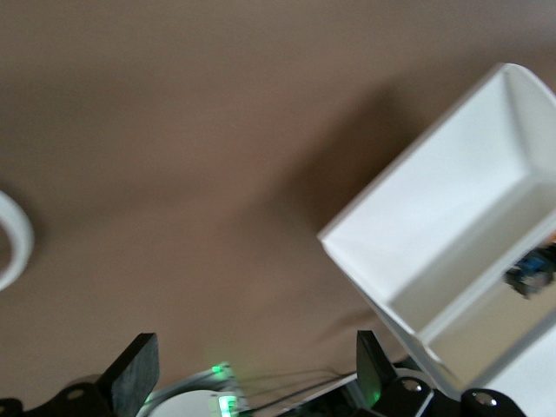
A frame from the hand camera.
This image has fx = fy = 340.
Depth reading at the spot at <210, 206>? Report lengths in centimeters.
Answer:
45.3 centimeters
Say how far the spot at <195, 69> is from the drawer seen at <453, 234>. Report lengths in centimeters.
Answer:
36.5 centimeters
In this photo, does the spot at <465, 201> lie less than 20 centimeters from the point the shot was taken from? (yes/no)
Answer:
no
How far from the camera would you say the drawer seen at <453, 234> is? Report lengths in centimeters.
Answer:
42.2 centimeters
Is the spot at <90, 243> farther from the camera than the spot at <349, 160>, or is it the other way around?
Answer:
the spot at <349, 160>
